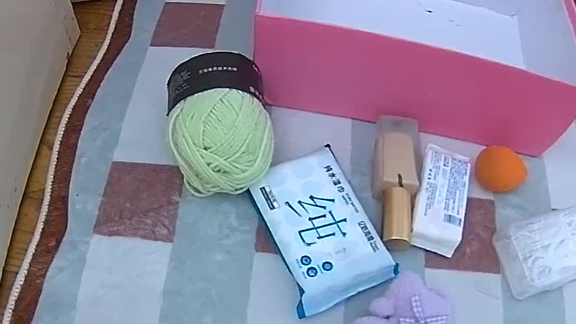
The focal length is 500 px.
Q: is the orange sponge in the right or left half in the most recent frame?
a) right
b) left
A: a) right
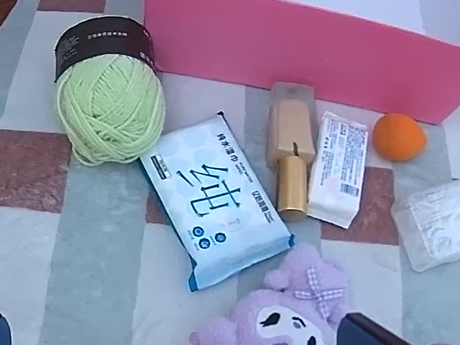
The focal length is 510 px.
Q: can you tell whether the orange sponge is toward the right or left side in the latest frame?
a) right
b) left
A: a) right
